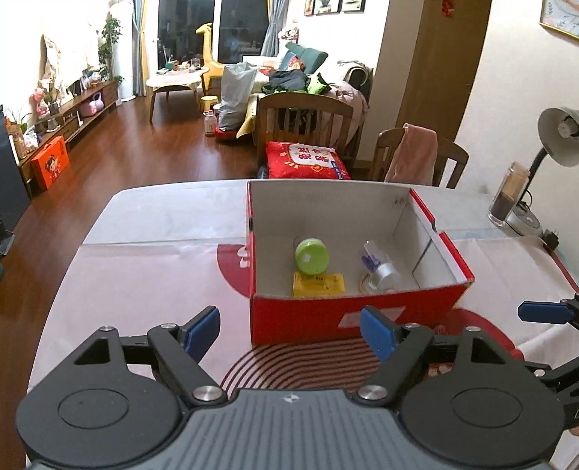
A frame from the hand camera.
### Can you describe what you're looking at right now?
I see an open red-sided box with a few small items in it on a cloth-covered table, with black robot arms in front and a furnished room behind.

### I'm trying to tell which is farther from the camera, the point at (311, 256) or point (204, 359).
The point at (311, 256)

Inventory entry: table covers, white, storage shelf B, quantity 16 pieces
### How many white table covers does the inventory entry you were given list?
The entry lists 16 pieces.

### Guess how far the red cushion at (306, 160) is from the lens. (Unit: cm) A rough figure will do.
About 115 cm

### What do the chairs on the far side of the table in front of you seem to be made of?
The chairs seem to be made of wood.

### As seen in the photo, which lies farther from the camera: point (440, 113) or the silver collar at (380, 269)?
Point (440, 113)

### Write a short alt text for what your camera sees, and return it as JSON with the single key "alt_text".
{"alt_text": "Two black robot arms at a table with an open box holding a few small items, in a home-like room."}

